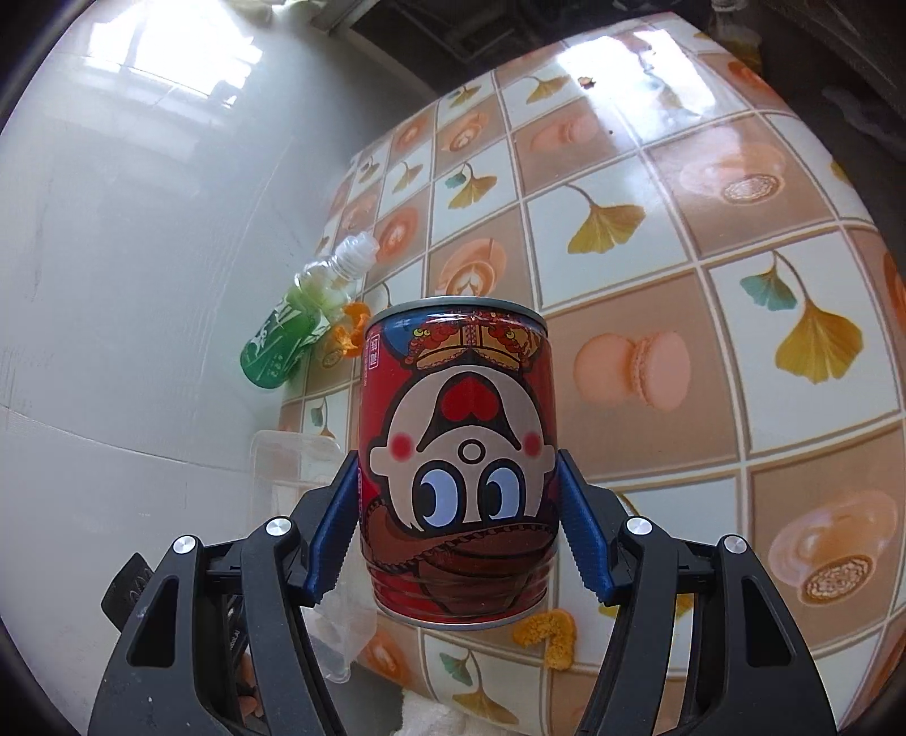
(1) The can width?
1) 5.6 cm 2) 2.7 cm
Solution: 1
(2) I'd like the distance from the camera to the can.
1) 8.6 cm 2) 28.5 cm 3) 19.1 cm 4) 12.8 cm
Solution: 1
